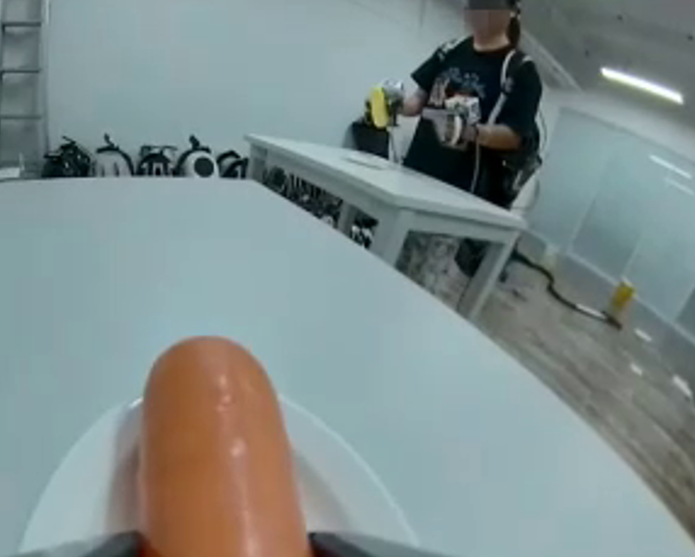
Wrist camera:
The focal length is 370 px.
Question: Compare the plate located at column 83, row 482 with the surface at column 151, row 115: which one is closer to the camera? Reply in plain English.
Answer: In this photo, of the plate located at column 83, row 482 and the surface at column 151, row 115, the one closer to the camera is the plate located at column 83, row 482.

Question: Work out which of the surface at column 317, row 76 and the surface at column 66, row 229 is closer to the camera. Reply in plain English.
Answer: Depth-wise, of the surface at column 317, row 76 and the surface at column 66, row 229, the nearer is the surface at column 66, row 229.

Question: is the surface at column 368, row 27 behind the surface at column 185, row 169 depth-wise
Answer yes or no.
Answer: yes

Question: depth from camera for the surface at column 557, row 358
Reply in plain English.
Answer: The image puts the surface at column 557, row 358 at a depth of 2.40 m.

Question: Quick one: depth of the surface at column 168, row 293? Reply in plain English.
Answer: The camera sees the surface at column 168, row 293 at a depth of 0.22 m.

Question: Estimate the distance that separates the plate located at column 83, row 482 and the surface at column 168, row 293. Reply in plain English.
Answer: distance from the plate located at column 83, row 482 to the surface at column 168, row 293 is roughly 0.16 m

